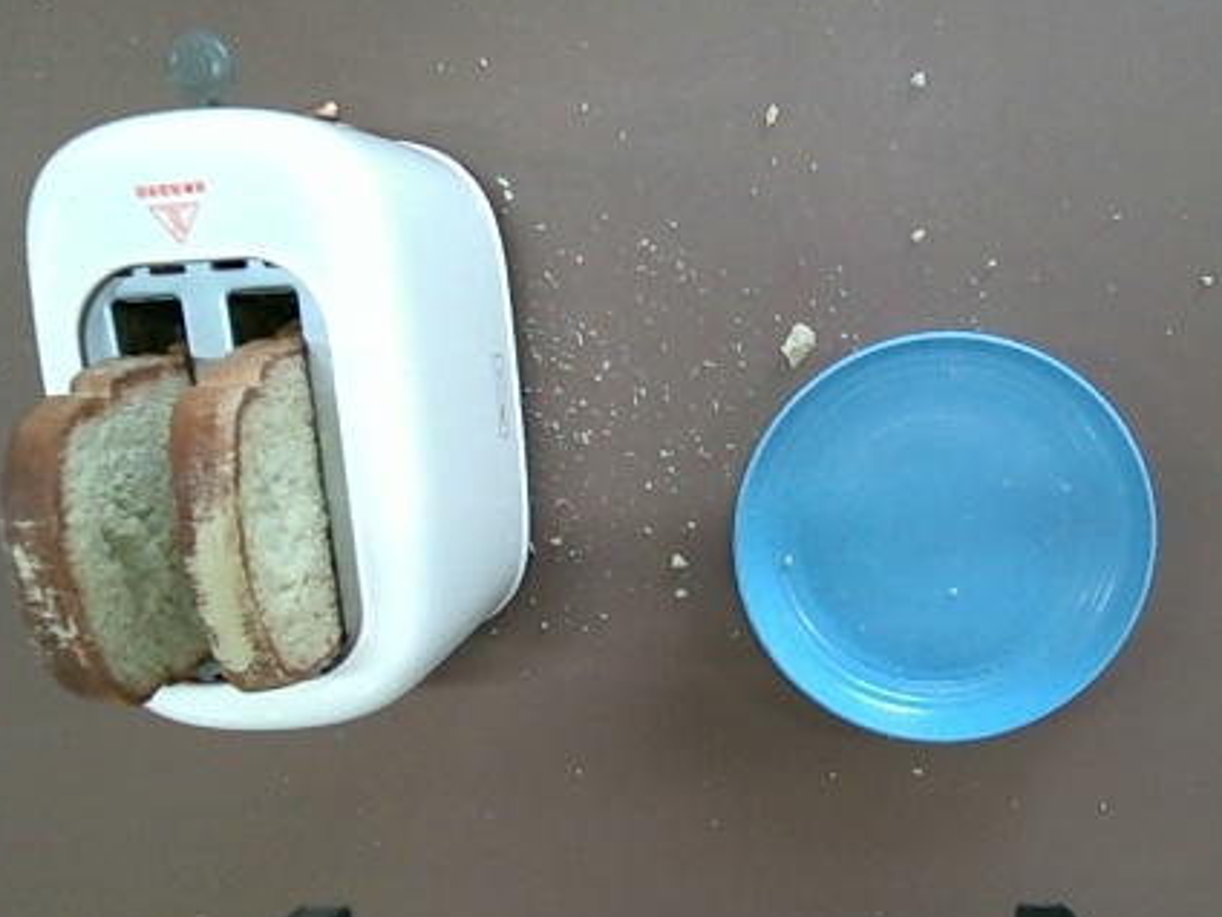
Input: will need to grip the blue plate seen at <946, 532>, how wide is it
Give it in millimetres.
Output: 198 mm
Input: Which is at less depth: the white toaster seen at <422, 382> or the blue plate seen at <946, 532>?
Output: The white toaster
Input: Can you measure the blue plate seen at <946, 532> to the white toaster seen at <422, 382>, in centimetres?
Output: 25.9 cm
